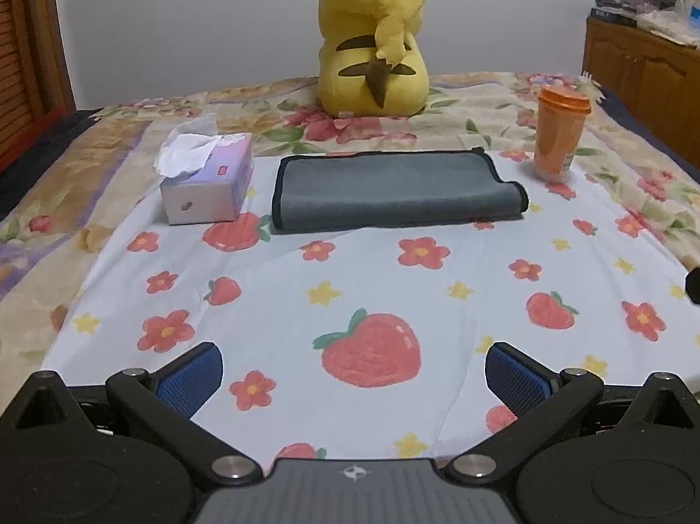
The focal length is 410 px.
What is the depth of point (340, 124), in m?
0.76
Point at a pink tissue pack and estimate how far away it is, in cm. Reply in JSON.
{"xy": [210, 195], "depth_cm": 45.0}
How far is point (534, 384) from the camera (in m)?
0.10
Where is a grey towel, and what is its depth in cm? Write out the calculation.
Pixel: (391, 190)
Opposite edges: (273, 195), (516, 182)
Apparent span = √((516 - 273)² + (195 - 182)²) = 243 px
True span ≈ 29.9 cm
Distance = focal length · true span / apparent span = 410 · 29.9 / 243 = 50.4 cm
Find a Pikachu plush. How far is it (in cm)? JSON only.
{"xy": [373, 71], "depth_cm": 72.9}
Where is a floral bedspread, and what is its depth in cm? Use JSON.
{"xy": [18, 318], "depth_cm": 33.4}
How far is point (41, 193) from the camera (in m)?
0.53
